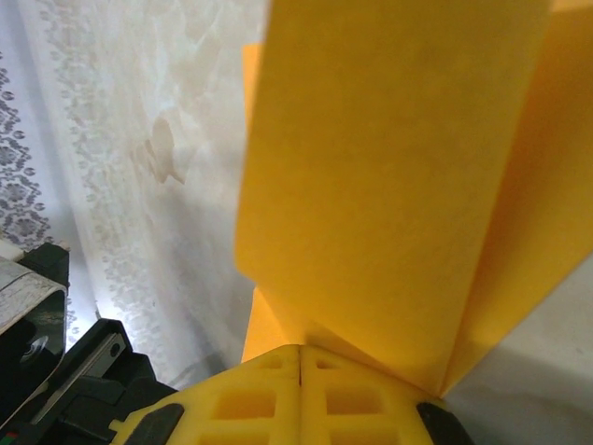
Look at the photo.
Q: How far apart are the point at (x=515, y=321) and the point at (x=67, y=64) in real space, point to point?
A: 72.5cm.
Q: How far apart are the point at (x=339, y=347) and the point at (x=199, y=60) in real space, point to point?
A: 9.0cm.
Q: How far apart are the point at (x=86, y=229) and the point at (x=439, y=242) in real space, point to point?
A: 71.2cm.
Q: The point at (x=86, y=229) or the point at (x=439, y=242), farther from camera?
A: The point at (x=86, y=229).
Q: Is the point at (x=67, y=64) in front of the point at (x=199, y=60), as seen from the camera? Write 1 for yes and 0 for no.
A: 0
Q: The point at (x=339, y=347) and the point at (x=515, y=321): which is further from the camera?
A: The point at (x=339, y=347).
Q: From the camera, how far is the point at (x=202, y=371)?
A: 18.8cm.
